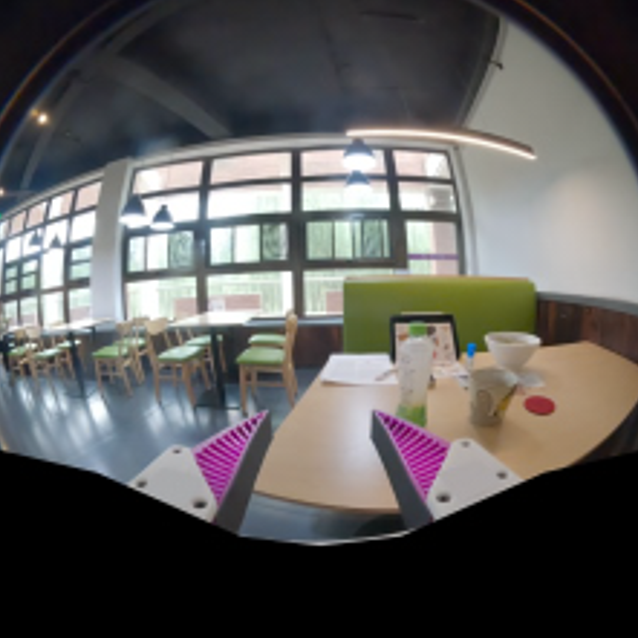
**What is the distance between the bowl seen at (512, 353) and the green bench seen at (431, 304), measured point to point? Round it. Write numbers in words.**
eighty-four centimetres

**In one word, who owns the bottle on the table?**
Unknown

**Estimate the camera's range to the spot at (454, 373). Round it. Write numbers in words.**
sixty-seven centimetres

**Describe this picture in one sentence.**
A wide-angle view from a gripper shows a bright dining area with big windows, wooden chairs, and a table holding a bottle, a cup, a bowl and some papers.

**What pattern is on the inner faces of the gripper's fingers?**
Parallel magenta ribs

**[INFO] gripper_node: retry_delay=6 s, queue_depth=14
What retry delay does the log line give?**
6 s

